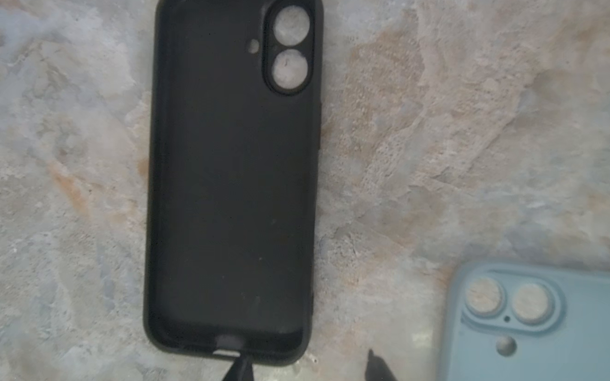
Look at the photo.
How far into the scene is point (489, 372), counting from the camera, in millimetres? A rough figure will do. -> 117
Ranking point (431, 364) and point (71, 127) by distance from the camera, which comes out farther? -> point (71, 127)
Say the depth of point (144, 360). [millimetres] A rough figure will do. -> 145
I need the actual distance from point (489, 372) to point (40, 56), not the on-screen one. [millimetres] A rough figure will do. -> 244
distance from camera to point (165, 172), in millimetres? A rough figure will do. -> 140
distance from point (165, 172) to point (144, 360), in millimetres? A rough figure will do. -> 83
